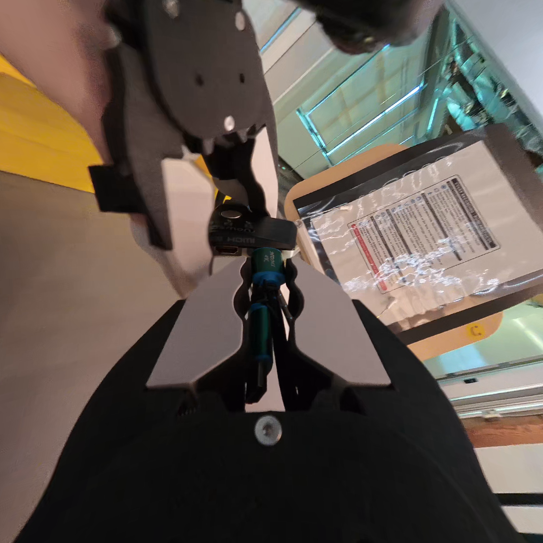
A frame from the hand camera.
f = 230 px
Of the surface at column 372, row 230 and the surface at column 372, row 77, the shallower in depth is the surface at column 372, row 230.
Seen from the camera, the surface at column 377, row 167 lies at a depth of 0.38 m.
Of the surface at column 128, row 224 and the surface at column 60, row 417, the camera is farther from the surface at column 128, row 224.
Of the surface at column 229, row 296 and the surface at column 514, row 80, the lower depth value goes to the surface at column 229, row 296.
